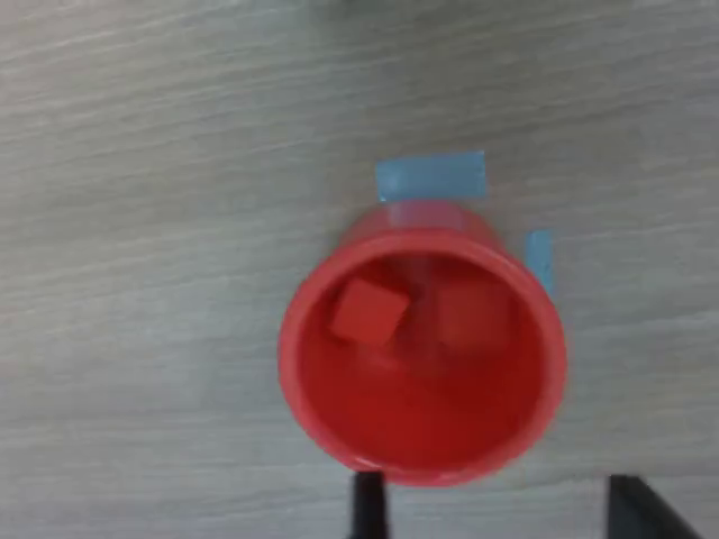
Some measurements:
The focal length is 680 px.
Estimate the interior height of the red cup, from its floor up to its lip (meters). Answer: 0.069 m.
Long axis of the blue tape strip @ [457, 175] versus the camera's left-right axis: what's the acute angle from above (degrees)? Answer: 4 degrees.
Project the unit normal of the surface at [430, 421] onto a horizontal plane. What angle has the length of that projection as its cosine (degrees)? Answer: 3 degrees.
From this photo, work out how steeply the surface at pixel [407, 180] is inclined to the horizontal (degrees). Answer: 0 degrees.
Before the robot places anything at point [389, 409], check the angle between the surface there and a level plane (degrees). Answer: 87 degrees.
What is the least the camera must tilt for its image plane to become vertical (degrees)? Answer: 69 degrees.
